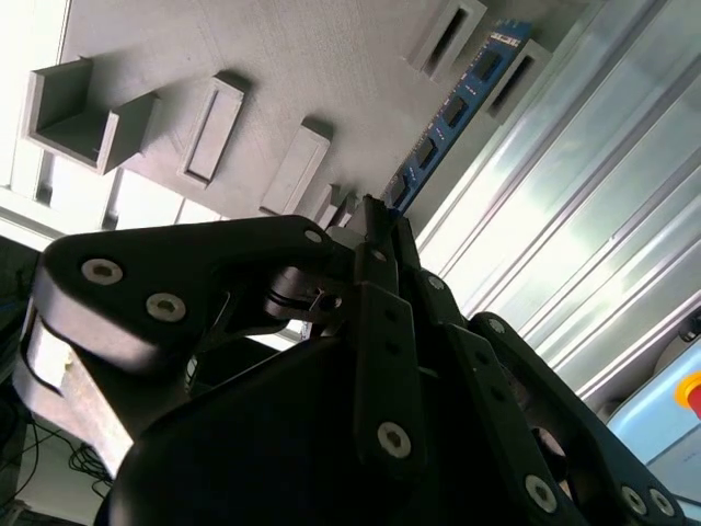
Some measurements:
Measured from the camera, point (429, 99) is 21.7 cm away.
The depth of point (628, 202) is 25.0 cm.
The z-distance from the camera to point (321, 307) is 10.8 cm.
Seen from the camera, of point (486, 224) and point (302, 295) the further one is point (486, 224).
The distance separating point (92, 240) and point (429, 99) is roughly 18.3 cm.
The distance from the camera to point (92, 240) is 7.6 cm.
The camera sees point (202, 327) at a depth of 7.0 cm.
